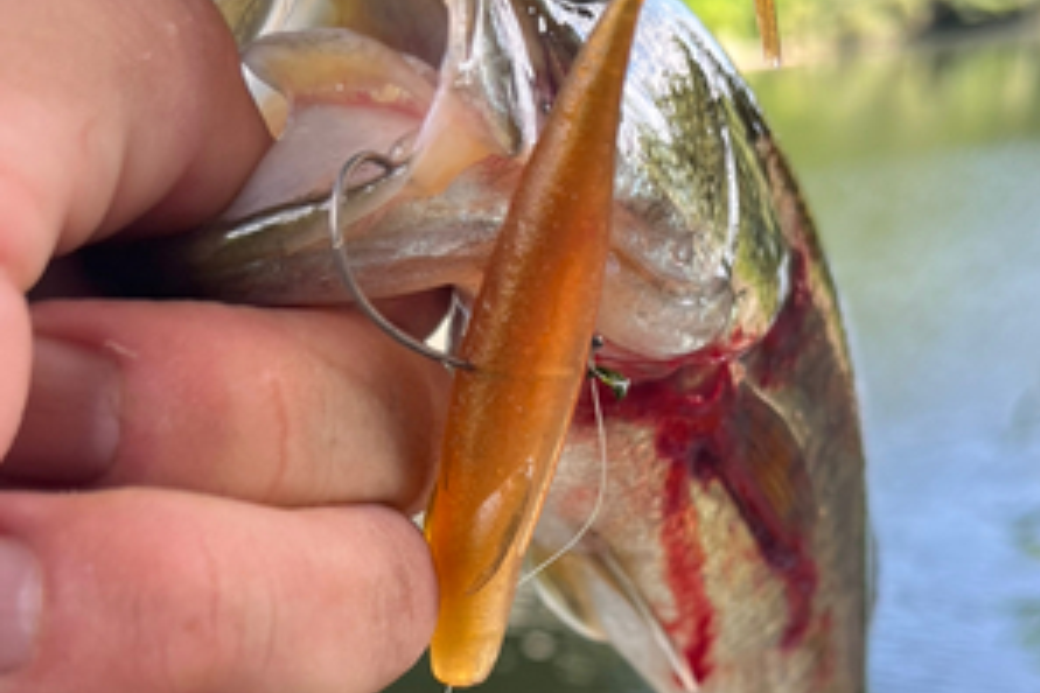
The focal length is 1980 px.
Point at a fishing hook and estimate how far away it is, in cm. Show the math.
Position in the image: (355, 281)
Opposite edges: (337, 173), (449, 369)
Span in pixels = √((449 − 337)² + (369 − 173)²) = 226 px
True span ≈ 2.0 cm
Distance = focal length × true span / span in pixels = 1980 × 2.0 / 226 = 17.5 cm
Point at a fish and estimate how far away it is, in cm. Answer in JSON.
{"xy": [670, 320], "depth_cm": 21.6}
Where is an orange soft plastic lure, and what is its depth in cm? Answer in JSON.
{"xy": [544, 316], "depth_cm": 18.2}
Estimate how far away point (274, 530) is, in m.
0.18
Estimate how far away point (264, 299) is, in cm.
18.8
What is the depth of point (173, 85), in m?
0.18
